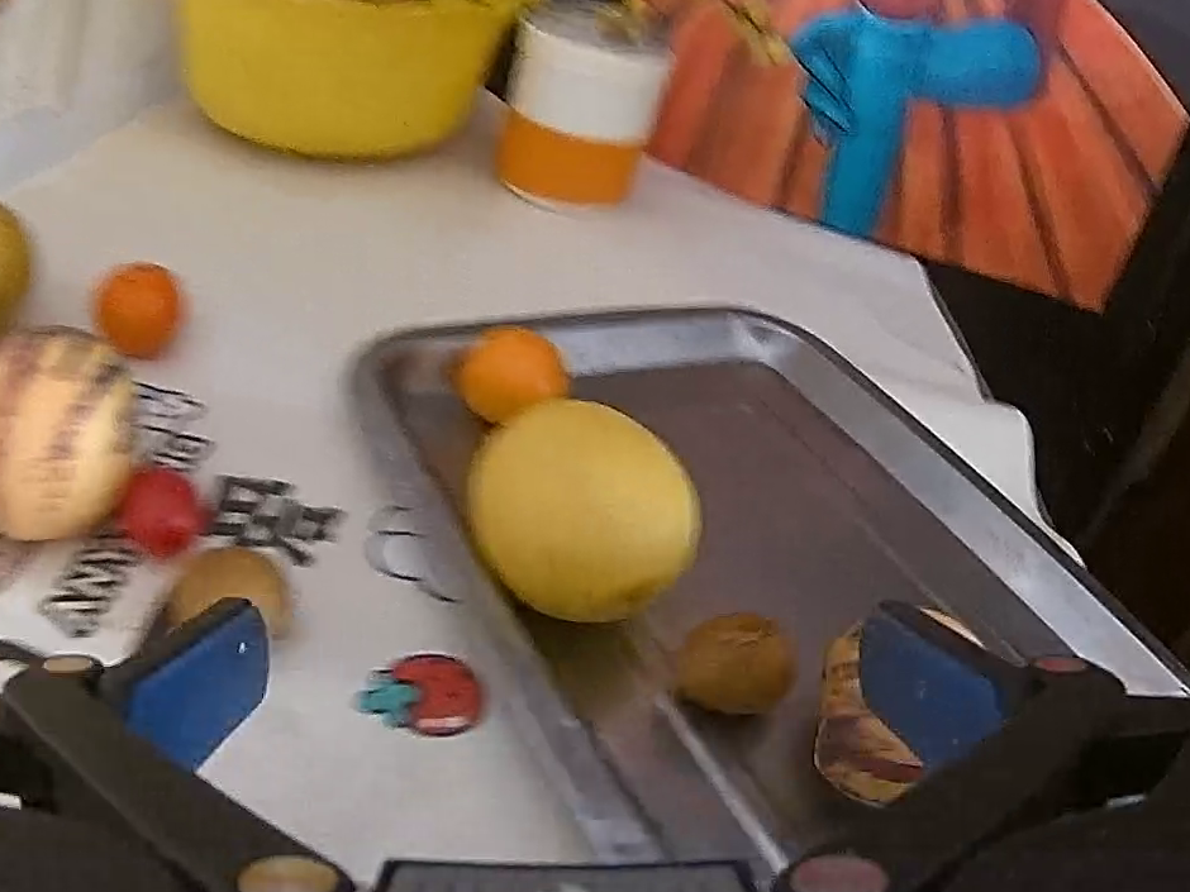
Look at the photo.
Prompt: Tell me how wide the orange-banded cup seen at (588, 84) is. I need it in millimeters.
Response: 78 millimeters

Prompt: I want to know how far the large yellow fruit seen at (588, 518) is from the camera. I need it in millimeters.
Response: 227 millimeters

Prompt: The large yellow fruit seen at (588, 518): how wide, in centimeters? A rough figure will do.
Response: 5 centimeters

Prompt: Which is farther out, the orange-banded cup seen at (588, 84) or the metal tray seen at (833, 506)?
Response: the orange-banded cup

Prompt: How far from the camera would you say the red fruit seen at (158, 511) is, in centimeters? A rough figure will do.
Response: 22 centimeters

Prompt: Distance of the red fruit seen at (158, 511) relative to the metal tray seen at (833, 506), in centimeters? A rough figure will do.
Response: 22 centimeters

